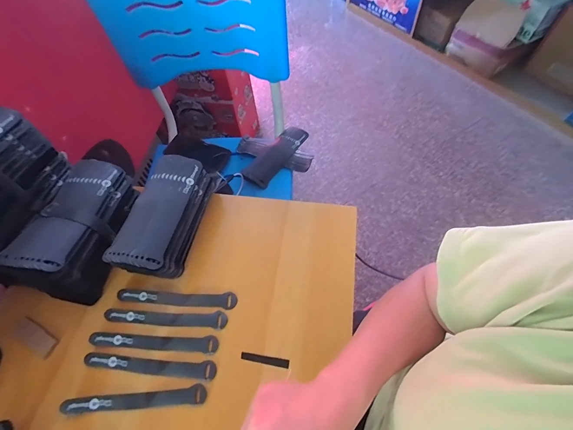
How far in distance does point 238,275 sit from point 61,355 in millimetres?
290

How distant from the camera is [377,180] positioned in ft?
3.966

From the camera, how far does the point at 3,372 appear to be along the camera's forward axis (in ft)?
1.396

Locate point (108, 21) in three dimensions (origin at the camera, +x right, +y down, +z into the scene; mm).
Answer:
(-382, -415, 600)

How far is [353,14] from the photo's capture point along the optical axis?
234.0 centimetres

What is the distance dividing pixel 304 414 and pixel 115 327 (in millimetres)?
349

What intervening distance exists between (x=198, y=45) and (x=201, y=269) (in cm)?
51.7

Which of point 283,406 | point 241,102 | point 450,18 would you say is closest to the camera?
point 283,406

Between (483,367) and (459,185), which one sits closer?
(483,367)

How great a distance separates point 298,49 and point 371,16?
2.562ft

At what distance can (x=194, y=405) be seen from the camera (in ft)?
1.281

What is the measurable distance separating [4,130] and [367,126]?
131.2cm

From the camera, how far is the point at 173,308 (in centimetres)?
45.2

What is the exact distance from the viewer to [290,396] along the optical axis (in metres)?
0.256

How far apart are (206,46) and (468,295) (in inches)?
27.64

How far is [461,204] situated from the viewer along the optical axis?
1255 mm

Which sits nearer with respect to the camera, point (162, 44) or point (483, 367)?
point (483, 367)

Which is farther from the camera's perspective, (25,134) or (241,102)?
(241,102)

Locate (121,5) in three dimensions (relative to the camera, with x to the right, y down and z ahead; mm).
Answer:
(-346, -440, 589)

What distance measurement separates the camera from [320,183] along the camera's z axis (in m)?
1.180

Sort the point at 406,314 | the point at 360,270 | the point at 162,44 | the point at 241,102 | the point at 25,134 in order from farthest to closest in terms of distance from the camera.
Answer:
the point at 241,102, the point at 360,270, the point at 162,44, the point at 25,134, the point at 406,314

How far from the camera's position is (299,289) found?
0.466m

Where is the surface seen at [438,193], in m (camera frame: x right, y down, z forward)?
(0.670, -0.093, 1.232)
